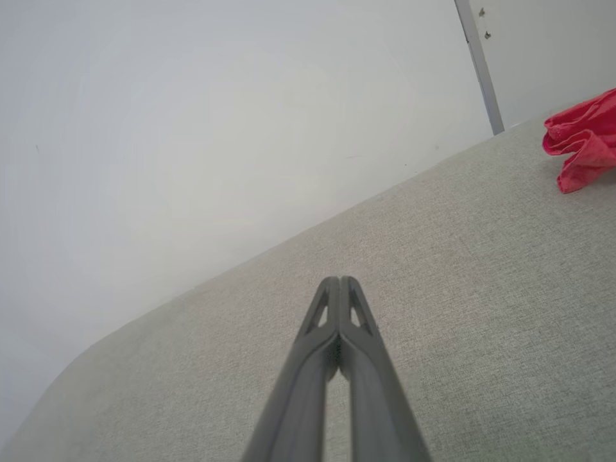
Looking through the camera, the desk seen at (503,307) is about 196 mm away.
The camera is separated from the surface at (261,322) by 329 mm.
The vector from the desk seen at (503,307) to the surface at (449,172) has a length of 213 mm.
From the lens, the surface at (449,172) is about 367 mm away.
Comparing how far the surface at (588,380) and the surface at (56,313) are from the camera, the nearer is the surface at (588,380).
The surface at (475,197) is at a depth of 301 mm.
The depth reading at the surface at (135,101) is 587 mm.
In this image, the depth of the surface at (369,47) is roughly 516 mm.
